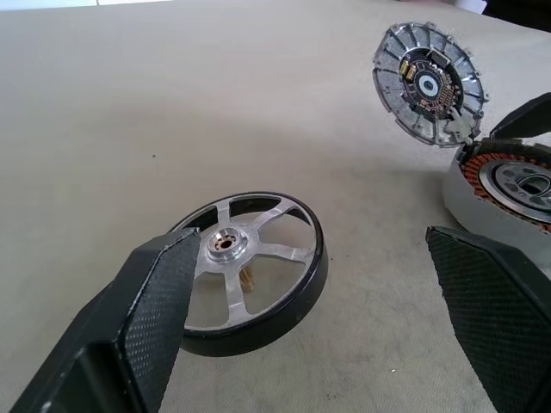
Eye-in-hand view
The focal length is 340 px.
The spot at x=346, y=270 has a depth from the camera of 16.4 centimetres.
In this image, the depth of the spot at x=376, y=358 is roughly 13.4 centimetres.
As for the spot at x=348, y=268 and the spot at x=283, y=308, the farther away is the spot at x=348, y=268.
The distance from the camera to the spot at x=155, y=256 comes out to 7.3 centimetres.
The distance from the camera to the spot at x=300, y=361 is 13.2 centimetres.
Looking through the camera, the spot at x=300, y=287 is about 11.7 centimetres away.
